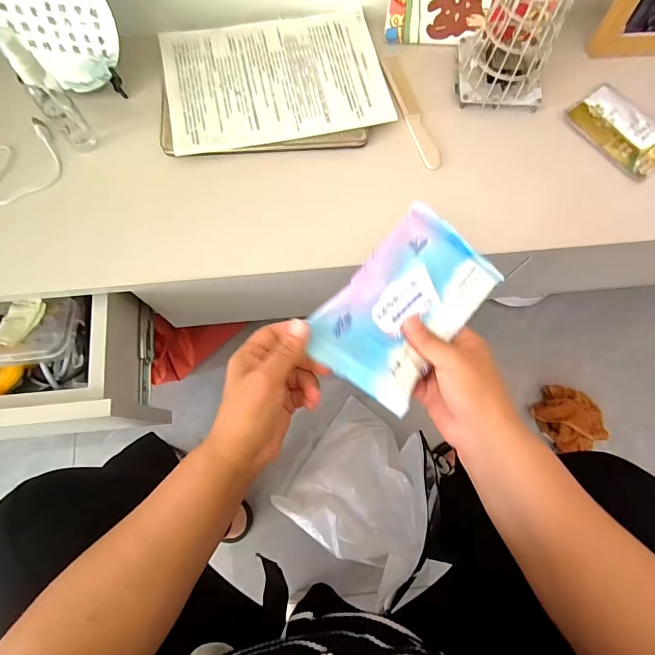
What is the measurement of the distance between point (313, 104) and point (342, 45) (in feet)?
0.324

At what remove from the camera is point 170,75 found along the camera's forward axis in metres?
0.488

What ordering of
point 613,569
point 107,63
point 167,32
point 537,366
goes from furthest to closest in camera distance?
point 537,366
point 167,32
point 107,63
point 613,569

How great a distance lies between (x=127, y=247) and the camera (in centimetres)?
55.1

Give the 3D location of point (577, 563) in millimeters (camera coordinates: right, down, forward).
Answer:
(172, 163, 267)

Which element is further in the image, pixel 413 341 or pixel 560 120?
pixel 560 120

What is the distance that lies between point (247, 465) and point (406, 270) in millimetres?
209

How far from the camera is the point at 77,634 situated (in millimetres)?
249

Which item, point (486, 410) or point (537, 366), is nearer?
point (486, 410)

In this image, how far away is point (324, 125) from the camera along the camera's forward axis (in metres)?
0.472

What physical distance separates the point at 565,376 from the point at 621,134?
50.8cm

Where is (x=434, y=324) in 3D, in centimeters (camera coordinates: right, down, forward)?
(9.5, -0.2, 35.1)

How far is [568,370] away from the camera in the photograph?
0.842 meters

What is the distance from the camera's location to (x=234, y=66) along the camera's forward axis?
495 mm

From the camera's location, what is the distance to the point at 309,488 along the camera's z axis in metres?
0.696

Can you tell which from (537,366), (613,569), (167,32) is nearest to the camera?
(613,569)

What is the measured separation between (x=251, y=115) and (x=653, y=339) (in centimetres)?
87.5

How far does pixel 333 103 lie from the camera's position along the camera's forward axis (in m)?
0.481

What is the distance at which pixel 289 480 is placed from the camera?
0.769 m

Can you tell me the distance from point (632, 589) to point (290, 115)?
535 millimetres

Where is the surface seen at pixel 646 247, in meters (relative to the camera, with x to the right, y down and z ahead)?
(0.612, -0.152, 0.761)

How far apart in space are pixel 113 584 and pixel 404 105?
562 millimetres
